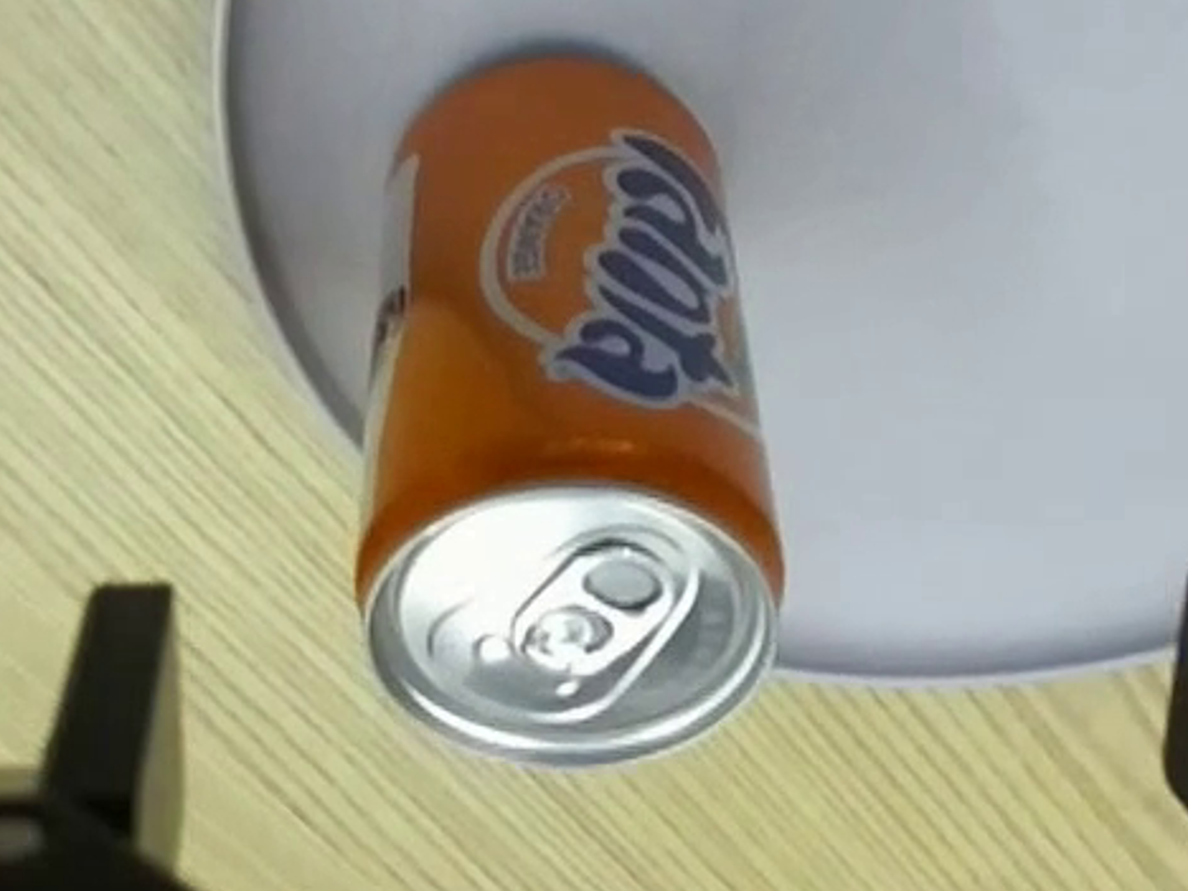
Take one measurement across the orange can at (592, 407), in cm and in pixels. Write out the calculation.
True size: about 5.1 cm
Edges: (371, 407), (755, 407)
Size in the image = 755 - 371 = 384 px
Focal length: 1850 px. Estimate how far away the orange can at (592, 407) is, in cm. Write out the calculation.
Depth = focal length * true size / size in the image = 1850 * 5.1 / 384 = 24.6 cm
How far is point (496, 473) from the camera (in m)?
0.230
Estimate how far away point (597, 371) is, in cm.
23.9
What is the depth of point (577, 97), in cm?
28.9
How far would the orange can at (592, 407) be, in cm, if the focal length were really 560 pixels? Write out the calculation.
Depth = focal length * true size / size in the image = 560 * 5.1 / 384 = 7.4 cm
